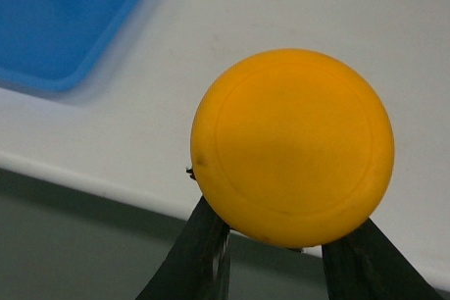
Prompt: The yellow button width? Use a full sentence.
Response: The real width of the yellow button is roughly 1.5 in.

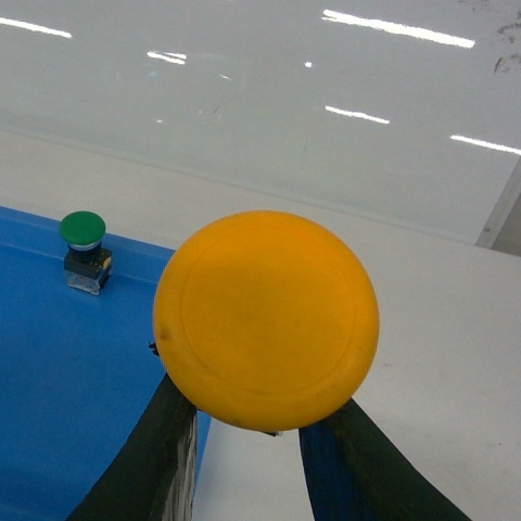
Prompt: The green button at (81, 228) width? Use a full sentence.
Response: The real width of the green button at (81, 228) is roughly 1.5 in.

